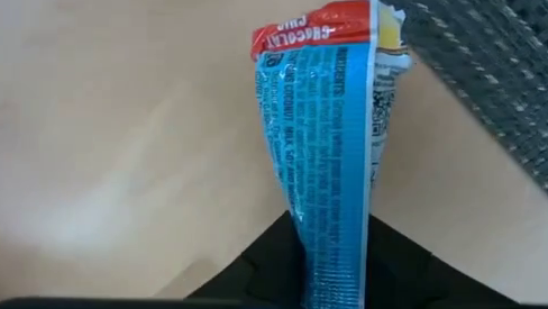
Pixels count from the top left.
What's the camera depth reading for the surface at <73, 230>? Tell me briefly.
Maybe 151 mm.
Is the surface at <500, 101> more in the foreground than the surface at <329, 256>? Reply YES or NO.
NO.
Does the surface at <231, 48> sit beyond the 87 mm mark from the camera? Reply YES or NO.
YES.
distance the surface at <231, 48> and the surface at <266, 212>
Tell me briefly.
I'd say 59 mm.
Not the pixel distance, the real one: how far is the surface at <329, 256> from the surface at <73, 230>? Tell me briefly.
Roughly 121 mm in a straight line.
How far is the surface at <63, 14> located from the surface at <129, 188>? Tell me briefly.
Around 65 mm.
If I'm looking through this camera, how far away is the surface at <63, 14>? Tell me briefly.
I'd say 125 mm.
